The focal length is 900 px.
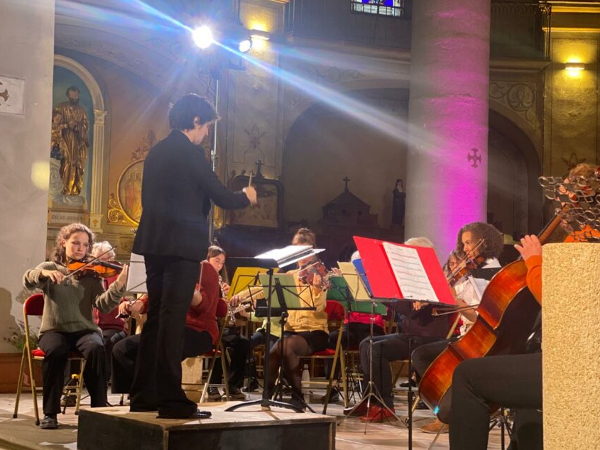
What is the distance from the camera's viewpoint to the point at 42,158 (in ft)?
25.2

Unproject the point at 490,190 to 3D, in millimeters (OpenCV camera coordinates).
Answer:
(3659, -662, 17283)

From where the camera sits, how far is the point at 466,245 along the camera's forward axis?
18.3ft

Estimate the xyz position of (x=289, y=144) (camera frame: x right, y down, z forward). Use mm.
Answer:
(-187, -1417, 15869)

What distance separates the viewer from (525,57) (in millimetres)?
16390

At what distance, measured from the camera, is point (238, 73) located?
1397 cm

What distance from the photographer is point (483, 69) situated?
10.6 metres

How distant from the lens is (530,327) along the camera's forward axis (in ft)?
11.6

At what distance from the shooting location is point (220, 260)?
7.49m

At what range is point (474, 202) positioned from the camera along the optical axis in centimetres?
1050

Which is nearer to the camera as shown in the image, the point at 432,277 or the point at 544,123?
the point at 432,277

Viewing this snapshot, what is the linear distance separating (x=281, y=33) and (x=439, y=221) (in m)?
5.51

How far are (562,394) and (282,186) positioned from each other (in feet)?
39.1

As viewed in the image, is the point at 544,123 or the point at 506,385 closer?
the point at 506,385

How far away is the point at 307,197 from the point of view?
52.7 feet

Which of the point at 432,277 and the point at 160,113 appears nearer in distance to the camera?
the point at 432,277

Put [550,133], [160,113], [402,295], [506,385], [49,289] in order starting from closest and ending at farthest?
[506,385], [402,295], [49,289], [160,113], [550,133]

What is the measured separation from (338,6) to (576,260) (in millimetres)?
14168

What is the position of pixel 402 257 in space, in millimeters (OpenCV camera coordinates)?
(455, 143, 3975)

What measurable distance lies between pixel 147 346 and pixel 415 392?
4.62 metres

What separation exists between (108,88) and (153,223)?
937 centimetres

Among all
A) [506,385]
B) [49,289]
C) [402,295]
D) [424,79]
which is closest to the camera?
[506,385]

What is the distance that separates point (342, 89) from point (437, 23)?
512 centimetres
